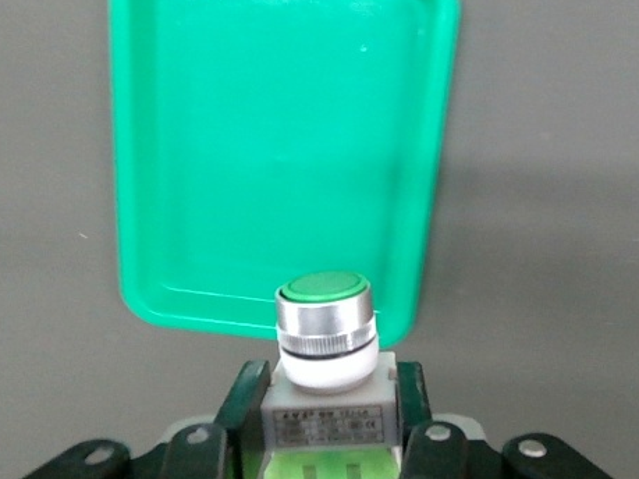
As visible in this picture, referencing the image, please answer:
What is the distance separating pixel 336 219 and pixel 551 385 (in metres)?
0.274

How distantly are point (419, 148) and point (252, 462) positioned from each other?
32.9cm

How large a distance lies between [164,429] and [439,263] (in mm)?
342

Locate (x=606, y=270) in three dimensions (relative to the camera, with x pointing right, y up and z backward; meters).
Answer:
(0.264, -0.029, -0.476)

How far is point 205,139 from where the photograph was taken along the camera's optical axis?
473 mm

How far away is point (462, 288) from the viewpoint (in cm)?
49.8

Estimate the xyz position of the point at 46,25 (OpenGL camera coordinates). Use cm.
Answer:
(-22.4, 17.7, -45.5)

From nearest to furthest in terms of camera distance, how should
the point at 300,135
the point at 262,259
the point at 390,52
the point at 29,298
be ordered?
the point at 390,52, the point at 300,135, the point at 262,259, the point at 29,298

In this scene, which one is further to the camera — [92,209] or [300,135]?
[92,209]

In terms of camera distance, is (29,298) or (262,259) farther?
(29,298)

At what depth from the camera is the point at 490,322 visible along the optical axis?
1.666ft

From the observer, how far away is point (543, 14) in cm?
40.5

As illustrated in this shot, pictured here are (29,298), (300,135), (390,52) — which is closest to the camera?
(390,52)

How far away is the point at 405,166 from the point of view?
0.451 m

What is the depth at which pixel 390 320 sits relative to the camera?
49.1 centimetres

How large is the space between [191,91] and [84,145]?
0.112 m

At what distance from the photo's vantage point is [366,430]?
146mm

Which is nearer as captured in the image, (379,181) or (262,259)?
(379,181)

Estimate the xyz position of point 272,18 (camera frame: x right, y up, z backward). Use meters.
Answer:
(-0.038, 0.178, -0.430)

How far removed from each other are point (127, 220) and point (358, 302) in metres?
0.378

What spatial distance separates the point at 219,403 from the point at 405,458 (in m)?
0.494

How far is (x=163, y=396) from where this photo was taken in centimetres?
57.9

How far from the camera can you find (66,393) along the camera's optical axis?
59.1 centimetres
